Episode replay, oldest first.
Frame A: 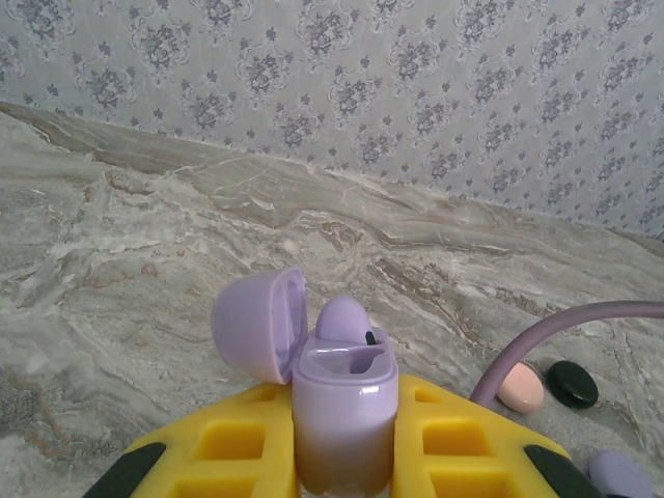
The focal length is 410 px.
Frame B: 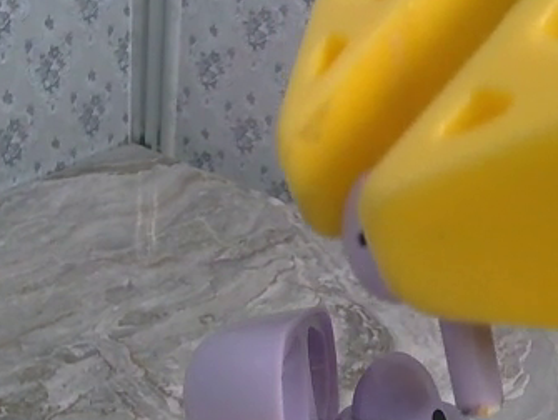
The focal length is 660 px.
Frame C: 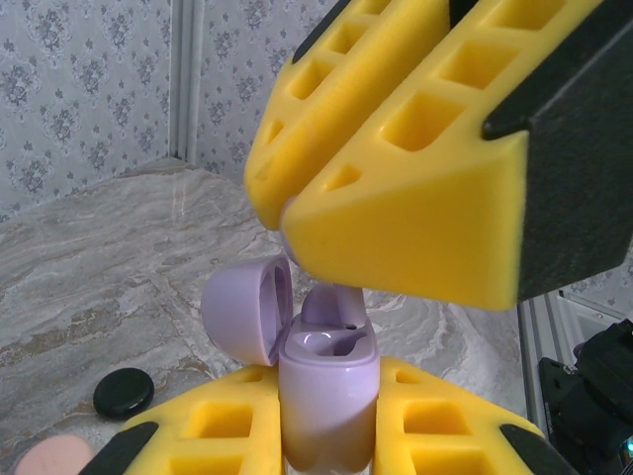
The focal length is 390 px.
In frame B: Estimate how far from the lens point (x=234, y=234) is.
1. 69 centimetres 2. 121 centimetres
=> 1
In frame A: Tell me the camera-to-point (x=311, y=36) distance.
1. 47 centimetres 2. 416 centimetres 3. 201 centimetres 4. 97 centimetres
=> 1
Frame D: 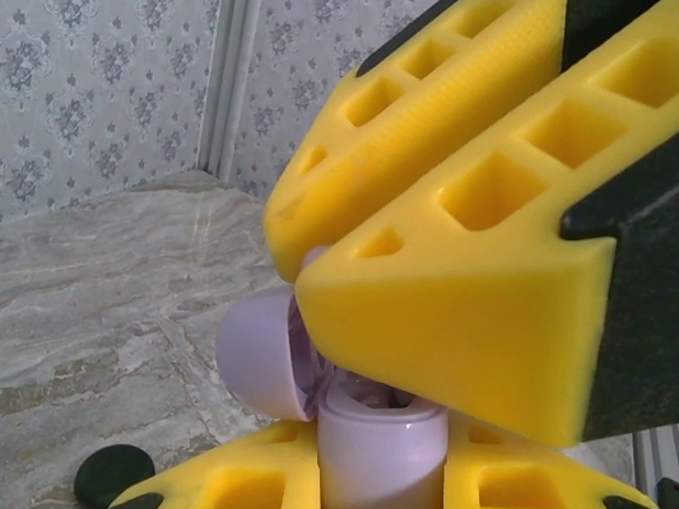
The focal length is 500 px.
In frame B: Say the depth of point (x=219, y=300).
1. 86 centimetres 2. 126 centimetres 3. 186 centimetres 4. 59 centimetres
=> 4
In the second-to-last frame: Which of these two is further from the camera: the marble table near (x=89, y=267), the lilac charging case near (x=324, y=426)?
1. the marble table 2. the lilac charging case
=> 1
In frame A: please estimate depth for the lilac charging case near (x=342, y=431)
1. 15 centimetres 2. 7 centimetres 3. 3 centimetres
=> 2
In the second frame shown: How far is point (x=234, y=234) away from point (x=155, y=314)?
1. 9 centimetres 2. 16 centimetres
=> 2
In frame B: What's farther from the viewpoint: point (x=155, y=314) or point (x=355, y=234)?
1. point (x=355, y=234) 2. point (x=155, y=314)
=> 2
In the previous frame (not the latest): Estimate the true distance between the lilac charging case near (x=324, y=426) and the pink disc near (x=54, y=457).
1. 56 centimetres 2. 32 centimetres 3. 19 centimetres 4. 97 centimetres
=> 2
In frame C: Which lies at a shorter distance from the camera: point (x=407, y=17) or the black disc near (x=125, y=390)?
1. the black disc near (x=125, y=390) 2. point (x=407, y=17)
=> 2
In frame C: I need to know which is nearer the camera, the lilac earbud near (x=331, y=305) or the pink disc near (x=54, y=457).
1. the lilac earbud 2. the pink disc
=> 1
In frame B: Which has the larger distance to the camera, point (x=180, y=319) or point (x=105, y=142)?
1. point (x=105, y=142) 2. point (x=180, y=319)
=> 1
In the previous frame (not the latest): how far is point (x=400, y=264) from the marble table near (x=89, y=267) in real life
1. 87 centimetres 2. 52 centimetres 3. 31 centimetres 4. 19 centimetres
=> 2
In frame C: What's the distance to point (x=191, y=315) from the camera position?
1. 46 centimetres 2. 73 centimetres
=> 1
